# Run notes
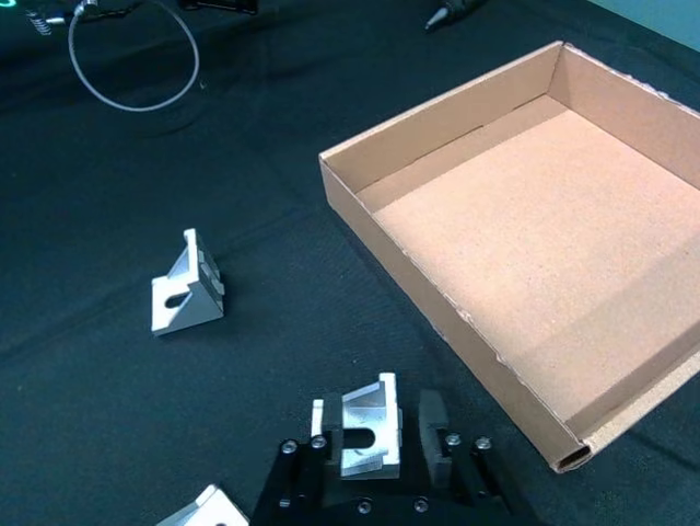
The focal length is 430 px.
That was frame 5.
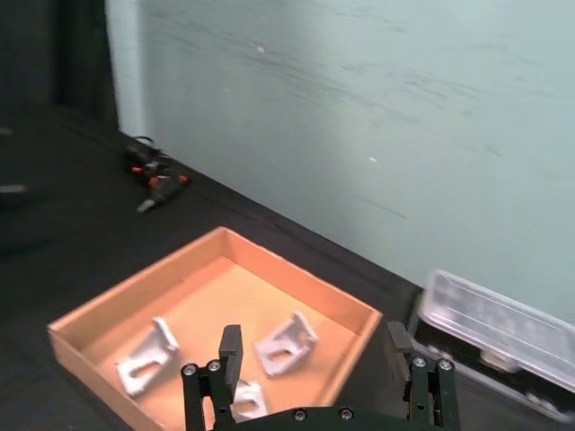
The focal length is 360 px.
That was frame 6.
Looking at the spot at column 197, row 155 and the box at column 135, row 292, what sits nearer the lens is the box at column 135, row 292.
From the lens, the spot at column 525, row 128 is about 55.3 cm away.
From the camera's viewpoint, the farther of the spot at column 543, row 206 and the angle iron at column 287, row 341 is the spot at column 543, row 206.
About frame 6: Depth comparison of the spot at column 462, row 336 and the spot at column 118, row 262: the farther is the spot at column 118, row 262.
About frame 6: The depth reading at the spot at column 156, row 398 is 27.1 cm.
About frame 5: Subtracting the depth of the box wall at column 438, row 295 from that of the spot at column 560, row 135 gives 10.1 cm.
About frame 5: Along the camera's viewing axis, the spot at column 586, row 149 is 29.5 cm out.
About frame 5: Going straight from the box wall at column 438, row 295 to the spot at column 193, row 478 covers 14.1 cm.
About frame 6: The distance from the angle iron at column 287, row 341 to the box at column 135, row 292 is 14.7 cm.
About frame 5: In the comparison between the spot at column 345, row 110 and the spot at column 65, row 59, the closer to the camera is the spot at column 345, row 110.
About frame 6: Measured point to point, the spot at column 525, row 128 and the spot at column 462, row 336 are 39.5 cm apart.
